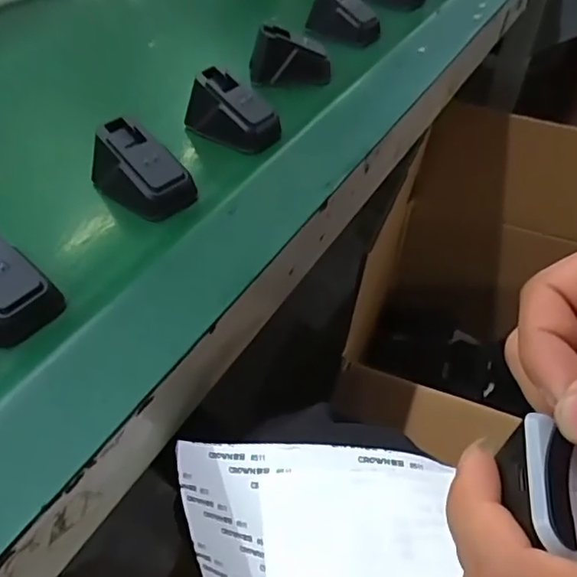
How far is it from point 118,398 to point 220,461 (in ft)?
0.19

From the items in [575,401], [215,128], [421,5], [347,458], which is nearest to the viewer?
[575,401]

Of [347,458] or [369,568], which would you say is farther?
[347,458]

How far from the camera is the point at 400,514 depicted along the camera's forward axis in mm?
247

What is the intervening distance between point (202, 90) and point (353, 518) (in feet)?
1.02

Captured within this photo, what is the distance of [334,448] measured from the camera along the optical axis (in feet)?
0.85

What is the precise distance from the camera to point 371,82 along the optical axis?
0.49 m

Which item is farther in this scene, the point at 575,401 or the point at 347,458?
the point at 347,458

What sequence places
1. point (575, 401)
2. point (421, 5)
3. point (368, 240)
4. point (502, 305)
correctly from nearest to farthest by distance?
point (575, 401) < point (421, 5) < point (502, 305) < point (368, 240)

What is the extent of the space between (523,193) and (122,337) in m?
0.71

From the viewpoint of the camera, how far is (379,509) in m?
0.25

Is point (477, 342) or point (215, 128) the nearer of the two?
point (215, 128)

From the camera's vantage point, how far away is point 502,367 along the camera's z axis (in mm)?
985

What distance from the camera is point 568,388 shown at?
0.16 metres

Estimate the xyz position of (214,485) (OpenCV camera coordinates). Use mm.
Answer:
(-36, 96, 275)

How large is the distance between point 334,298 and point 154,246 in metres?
0.86

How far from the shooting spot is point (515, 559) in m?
0.13

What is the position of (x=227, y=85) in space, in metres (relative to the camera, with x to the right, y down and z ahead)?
(-0.045, -0.150, 0.418)

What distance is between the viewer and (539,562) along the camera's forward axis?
0.436 ft

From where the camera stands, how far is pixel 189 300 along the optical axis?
0.33m

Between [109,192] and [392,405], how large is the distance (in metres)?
0.45

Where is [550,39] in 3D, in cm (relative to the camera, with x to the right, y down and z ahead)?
(41.2, -39.1, 88.9)

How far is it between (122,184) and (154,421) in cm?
15.7
